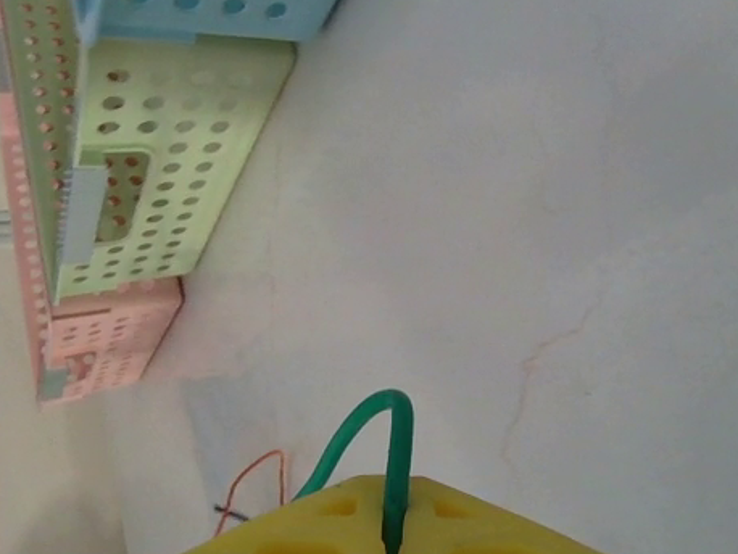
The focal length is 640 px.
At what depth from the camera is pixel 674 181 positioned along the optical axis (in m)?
0.126

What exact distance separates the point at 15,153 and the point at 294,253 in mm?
465

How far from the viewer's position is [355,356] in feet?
0.792

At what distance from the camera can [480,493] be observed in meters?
0.186

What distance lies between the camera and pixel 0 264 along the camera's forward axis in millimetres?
877

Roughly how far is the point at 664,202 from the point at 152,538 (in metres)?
0.598

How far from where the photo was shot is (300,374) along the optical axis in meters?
0.284

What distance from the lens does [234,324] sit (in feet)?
1.152

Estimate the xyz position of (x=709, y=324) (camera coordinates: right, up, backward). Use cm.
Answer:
(6.7, -0.9, -12.2)

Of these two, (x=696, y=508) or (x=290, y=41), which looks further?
(x=290, y=41)

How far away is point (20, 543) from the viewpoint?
2.483 ft

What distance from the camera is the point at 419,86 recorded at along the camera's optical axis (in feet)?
0.637

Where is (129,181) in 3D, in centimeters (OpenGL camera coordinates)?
(-10.7, 4.3, -28.6)

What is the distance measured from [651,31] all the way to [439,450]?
0.438 feet

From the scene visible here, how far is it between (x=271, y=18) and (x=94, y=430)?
0.765 m

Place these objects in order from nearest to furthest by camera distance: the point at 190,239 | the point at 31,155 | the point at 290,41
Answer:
the point at 290,41, the point at 190,239, the point at 31,155

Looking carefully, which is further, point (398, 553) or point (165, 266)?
point (165, 266)
